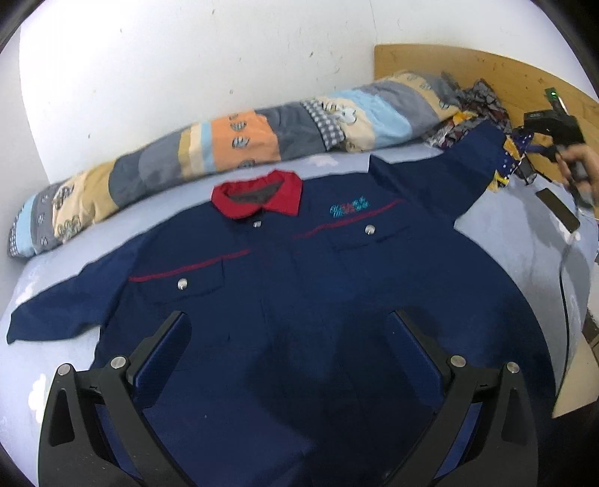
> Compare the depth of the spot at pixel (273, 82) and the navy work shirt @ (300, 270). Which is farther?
The spot at pixel (273, 82).
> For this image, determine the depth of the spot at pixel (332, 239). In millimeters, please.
304 mm.
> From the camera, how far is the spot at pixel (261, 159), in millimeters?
551 mm.
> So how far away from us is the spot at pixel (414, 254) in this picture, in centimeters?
26.1 cm.
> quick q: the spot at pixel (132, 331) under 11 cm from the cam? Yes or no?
No.
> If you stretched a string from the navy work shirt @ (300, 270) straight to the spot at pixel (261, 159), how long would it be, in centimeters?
38.1 cm.
